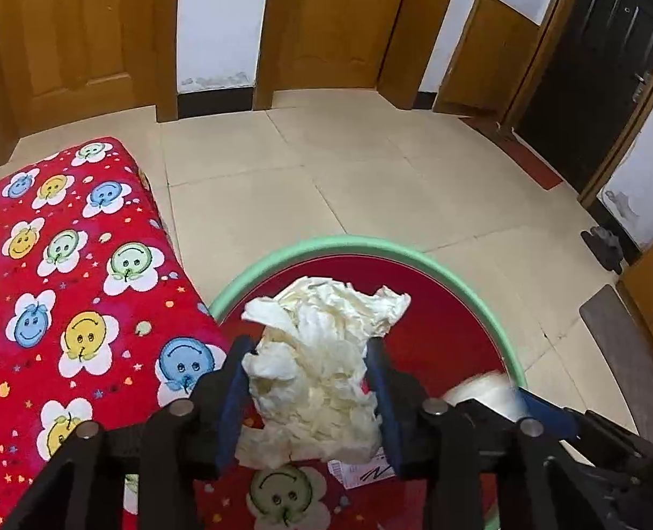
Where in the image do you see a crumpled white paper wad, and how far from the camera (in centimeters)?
(317, 361), 9.9 centimeters

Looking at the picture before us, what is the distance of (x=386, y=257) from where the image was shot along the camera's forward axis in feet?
0.834

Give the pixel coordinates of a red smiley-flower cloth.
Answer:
[22,307]

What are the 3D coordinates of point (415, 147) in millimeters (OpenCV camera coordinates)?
(434, -567, 1496)

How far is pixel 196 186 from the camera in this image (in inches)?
40.44

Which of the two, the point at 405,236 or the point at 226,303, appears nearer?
the point at 226,303

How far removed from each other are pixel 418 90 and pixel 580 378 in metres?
1.717

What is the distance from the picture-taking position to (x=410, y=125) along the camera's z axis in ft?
5.431

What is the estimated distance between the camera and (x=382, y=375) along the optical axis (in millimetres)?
93

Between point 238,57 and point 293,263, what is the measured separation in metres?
1.324

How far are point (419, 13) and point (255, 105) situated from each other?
3.522 feet

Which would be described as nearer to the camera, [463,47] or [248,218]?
[248,218]

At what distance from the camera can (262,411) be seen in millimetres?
96

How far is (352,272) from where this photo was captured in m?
0.259

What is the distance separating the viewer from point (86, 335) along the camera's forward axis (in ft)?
0.437

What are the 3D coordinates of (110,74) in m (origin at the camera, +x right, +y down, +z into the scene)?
(-0.970, -0.864, 1.069)

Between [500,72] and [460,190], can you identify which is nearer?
[460,190]

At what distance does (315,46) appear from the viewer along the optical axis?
1.476m
